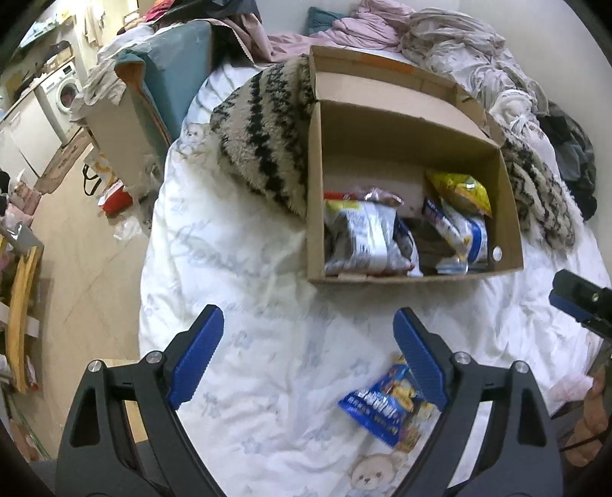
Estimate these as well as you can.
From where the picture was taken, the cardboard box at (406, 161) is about 13 in away.
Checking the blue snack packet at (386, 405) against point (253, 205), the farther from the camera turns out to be point (253, 205).
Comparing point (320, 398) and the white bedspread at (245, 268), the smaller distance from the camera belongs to point (320, 398).
